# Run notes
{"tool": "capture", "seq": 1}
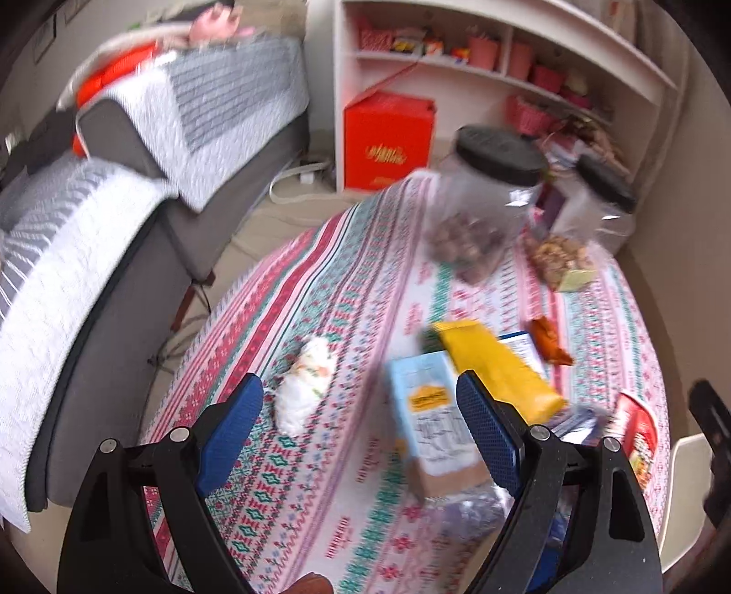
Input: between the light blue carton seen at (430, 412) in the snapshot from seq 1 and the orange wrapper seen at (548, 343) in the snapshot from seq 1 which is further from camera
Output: The orange wrapper
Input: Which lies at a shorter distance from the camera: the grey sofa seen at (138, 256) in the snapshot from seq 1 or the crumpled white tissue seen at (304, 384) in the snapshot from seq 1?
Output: The crumpled white tissue
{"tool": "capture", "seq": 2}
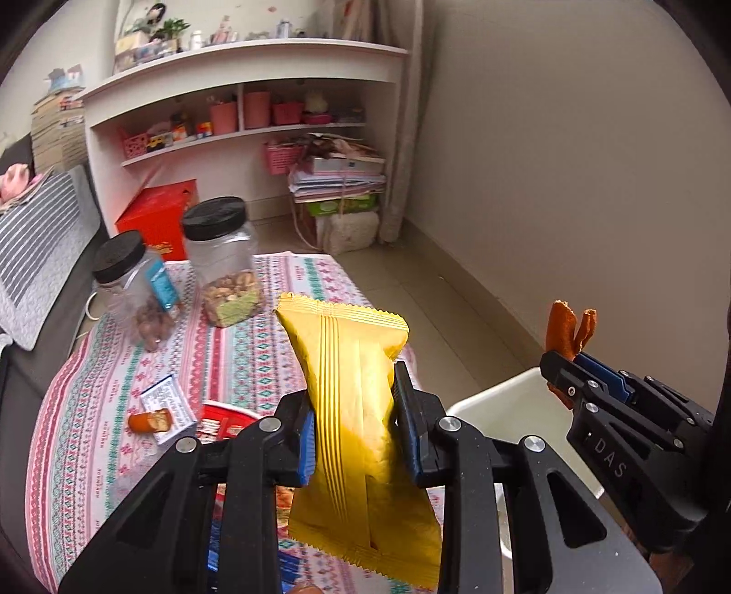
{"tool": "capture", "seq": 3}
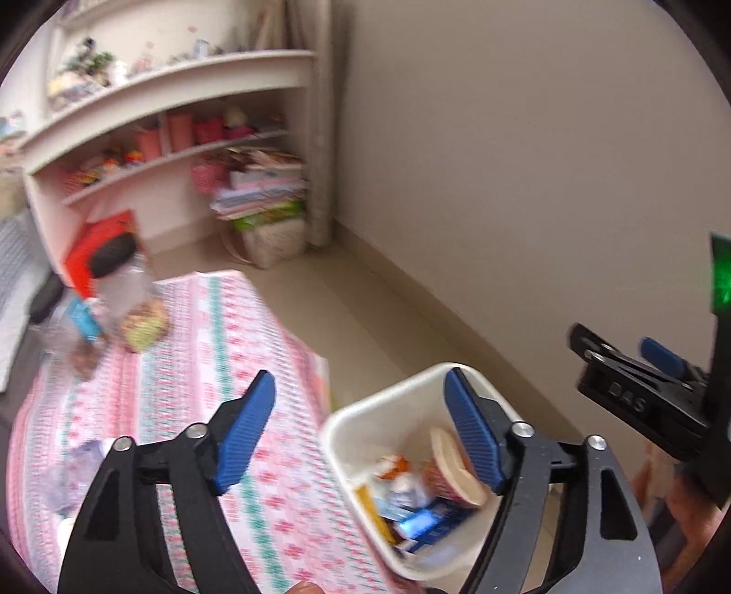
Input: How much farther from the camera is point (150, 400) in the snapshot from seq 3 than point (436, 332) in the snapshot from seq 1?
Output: 1.7 inches
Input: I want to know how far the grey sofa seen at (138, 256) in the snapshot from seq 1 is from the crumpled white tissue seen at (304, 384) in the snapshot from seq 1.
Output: 16.2 inches
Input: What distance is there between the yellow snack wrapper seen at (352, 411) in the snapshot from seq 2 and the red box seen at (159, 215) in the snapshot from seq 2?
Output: 36.5 inches
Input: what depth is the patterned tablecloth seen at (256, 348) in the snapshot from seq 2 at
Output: 14.2 inches
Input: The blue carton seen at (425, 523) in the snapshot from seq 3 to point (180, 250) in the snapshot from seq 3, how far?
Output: 52.0 inches
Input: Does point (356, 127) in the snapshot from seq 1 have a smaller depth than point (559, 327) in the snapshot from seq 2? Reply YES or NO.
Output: NO
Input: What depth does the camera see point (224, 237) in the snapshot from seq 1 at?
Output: 25.4 inches
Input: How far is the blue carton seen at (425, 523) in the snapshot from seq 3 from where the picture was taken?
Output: 13.5 inches
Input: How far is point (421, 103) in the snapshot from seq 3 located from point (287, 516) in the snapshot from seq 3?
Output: 31.4 inches
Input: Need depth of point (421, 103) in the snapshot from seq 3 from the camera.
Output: 21.5 inches
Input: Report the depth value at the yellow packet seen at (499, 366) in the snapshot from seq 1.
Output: 8.3 inches
